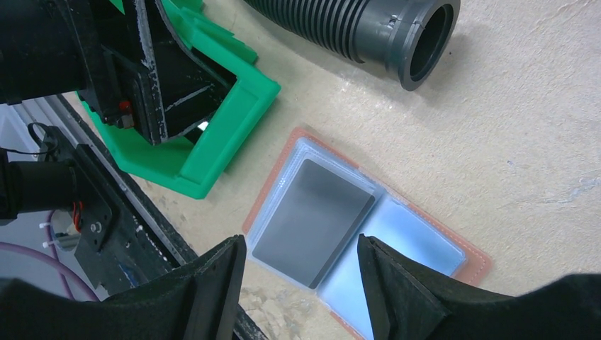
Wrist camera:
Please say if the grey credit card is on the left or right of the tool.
right

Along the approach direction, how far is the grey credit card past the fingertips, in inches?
1.8 inches

